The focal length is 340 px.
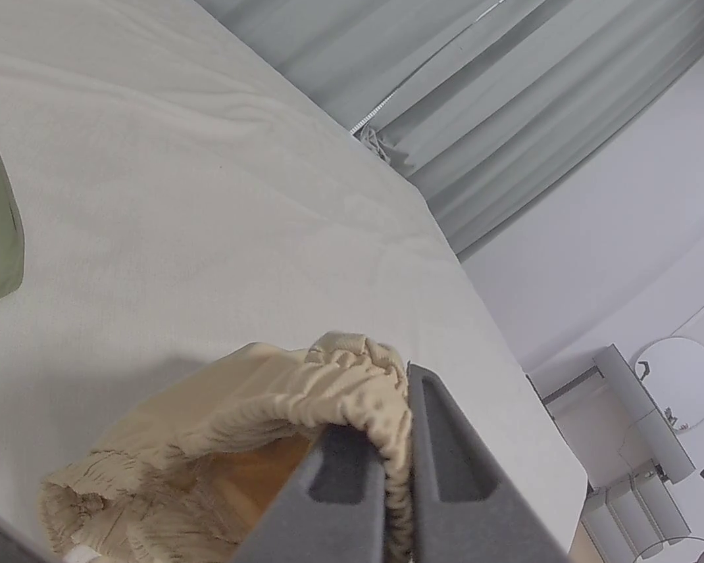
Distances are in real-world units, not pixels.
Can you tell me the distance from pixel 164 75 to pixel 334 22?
0.732 metres

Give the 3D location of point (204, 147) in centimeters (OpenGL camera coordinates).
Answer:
(-21.6, 18.2, -44.7)

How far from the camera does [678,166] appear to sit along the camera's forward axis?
1481 millimetres

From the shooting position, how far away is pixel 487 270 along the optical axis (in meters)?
2.206

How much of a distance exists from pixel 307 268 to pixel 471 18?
1.154 m

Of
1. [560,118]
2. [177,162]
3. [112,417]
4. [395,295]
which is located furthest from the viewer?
[560,118]

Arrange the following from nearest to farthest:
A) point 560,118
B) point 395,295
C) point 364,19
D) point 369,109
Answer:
1. point 395,295
2. point 364,19
3. point 369,109
4. point 560,118

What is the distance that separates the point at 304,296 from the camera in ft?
1.498

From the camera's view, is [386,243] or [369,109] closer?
[386,243]

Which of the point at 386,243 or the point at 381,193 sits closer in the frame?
the point at 386,243

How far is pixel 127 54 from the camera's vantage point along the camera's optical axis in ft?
1.256

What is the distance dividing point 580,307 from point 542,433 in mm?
1405

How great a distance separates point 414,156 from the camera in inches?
58.05

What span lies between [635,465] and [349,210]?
2702 mm

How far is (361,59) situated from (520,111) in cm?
87.8

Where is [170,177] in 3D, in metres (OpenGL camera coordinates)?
(-0.216, 0.111, -0.364)

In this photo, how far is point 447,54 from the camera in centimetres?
107.3

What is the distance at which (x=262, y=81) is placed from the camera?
805 mm

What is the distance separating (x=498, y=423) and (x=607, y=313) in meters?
1.893

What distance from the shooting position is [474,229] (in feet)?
6.796

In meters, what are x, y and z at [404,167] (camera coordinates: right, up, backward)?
(0.245, 0.529, -1.518)

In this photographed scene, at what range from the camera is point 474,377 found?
0.732 meters

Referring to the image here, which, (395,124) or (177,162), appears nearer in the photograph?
(177,162)
